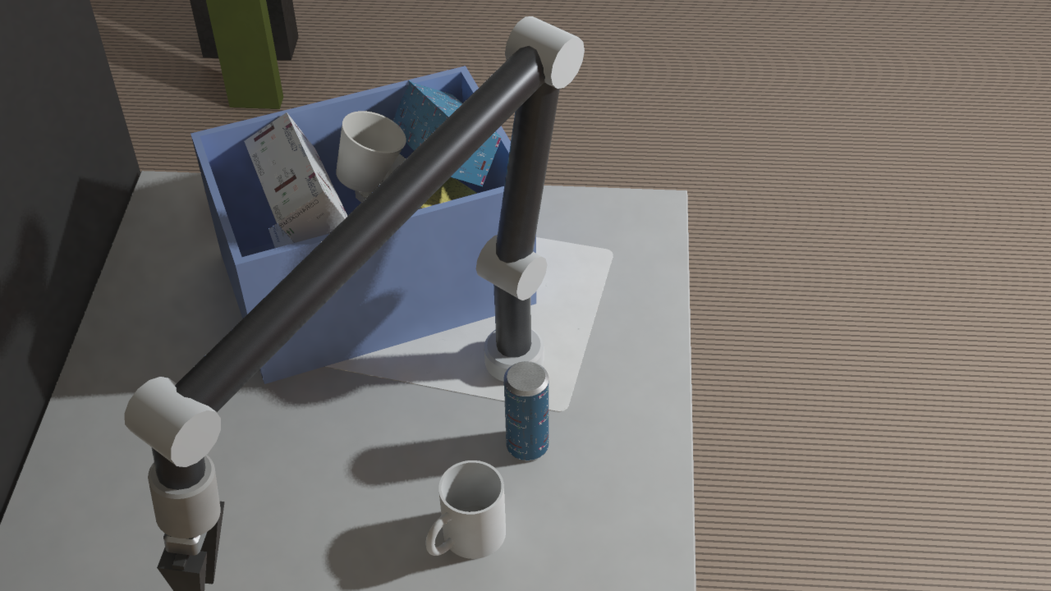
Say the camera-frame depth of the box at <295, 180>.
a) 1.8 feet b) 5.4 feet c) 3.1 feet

b

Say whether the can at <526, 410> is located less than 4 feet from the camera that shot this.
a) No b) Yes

a

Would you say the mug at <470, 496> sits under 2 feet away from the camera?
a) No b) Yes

a

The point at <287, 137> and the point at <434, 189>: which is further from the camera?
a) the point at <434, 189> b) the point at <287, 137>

b

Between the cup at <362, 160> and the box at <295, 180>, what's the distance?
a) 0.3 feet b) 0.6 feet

a

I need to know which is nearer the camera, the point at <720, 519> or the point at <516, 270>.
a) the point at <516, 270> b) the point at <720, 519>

a

